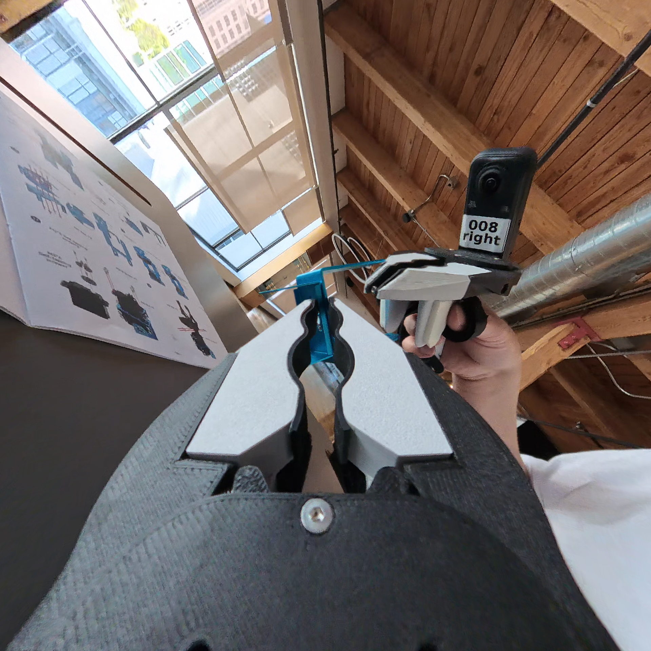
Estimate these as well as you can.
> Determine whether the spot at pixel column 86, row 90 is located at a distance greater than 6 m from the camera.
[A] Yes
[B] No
B
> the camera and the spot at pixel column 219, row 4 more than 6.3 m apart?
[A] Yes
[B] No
B
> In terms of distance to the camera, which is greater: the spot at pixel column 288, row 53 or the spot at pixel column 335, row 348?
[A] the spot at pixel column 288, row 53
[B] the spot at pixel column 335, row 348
A
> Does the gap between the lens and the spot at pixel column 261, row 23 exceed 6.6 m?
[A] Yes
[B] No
B
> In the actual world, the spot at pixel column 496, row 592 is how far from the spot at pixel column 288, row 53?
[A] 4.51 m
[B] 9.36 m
A
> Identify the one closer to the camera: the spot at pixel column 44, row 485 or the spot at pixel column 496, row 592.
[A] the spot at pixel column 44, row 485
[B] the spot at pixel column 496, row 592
B
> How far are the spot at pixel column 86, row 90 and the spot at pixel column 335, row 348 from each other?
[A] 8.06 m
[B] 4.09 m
B
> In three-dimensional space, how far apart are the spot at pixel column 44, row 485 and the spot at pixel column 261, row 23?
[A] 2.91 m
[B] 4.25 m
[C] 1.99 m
B
